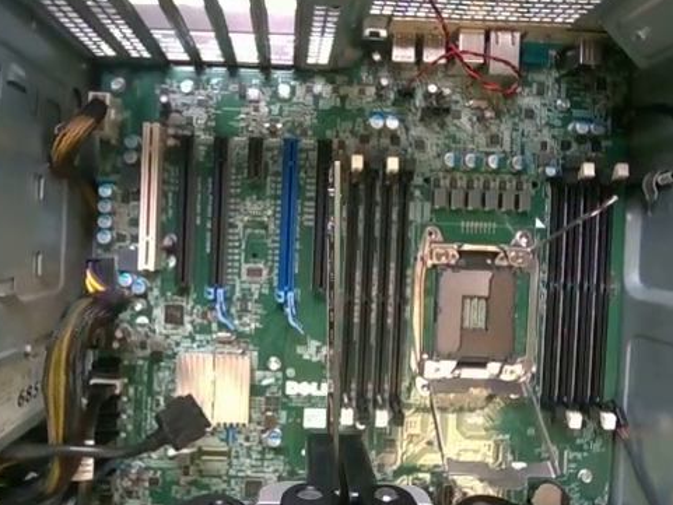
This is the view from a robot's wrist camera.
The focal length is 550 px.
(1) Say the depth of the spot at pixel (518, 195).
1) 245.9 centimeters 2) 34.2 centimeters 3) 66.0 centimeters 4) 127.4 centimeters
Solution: 2) 34.2 centimeters
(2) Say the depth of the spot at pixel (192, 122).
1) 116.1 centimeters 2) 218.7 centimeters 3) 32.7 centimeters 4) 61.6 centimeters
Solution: 3) 32.7 centimeters
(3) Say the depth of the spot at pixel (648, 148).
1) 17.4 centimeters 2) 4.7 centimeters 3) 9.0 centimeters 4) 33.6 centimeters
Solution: 4) 33.6 centimeters
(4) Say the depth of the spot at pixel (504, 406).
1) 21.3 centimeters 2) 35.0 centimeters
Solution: 2) 35.0 centimeters
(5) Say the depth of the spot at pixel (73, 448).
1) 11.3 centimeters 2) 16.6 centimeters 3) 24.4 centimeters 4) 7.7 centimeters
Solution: 3) 24.4 centimeters
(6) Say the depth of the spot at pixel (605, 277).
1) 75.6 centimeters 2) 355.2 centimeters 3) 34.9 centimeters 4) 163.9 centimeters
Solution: 3) 34.9 centimeters
